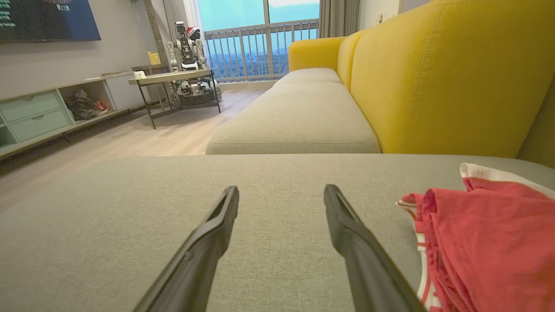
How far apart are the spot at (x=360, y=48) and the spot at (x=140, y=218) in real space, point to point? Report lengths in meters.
Close to 1.31 m.
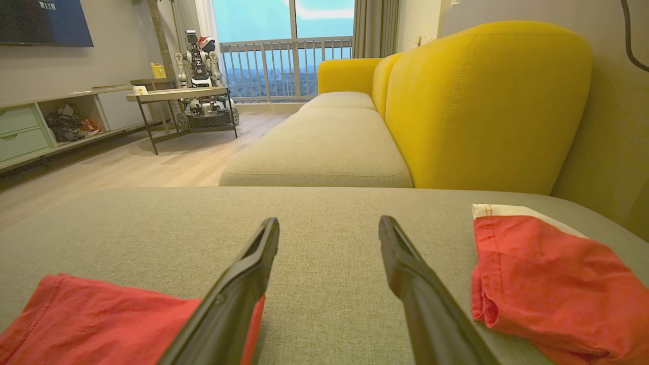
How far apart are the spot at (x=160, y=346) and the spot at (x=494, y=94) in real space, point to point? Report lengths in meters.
Close to 0.67 m.
